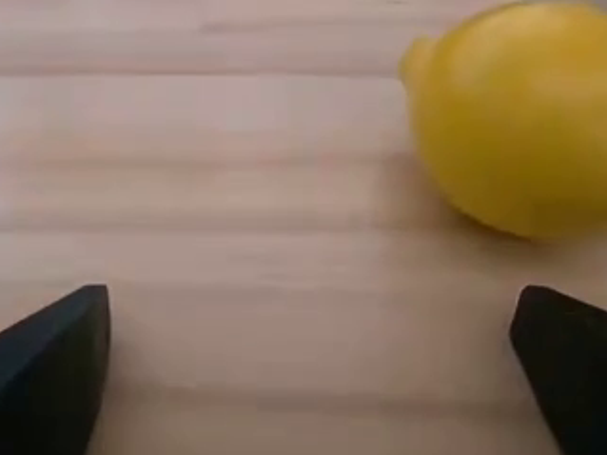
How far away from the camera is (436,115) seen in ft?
0.350

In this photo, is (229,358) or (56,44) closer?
(229,358)

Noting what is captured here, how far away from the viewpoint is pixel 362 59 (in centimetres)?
15.1

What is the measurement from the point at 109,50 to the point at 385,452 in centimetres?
11.2

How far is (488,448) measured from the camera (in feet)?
0.298

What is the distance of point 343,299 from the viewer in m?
0.105

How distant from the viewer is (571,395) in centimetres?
9.9

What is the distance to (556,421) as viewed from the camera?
10.1 cm

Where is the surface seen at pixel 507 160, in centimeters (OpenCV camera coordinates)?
(3.3, -1.1, 10.3)

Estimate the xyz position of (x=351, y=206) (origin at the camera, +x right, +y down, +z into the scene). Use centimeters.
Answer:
(0.9, -0.4, 11.9)

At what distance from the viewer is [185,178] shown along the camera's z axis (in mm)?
121

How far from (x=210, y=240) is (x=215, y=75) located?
0.164ft

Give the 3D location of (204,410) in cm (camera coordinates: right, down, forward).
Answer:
(-1.5, 2.7, 9.0)

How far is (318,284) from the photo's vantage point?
0.107 meters

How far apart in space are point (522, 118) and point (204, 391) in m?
0.064

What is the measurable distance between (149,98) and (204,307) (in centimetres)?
5.7

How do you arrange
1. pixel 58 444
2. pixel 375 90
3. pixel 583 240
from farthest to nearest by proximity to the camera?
pixel 375 90
pixel 583 240
pixel 58 444

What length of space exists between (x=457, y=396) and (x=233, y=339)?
0.035m

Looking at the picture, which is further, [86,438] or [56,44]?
[56,44]

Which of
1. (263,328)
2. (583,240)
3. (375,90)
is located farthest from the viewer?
(375,90)

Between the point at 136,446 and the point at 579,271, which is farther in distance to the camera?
the point at 579,271

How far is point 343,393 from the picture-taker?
9.4 cm

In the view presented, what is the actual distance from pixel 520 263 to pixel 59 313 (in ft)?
0.260
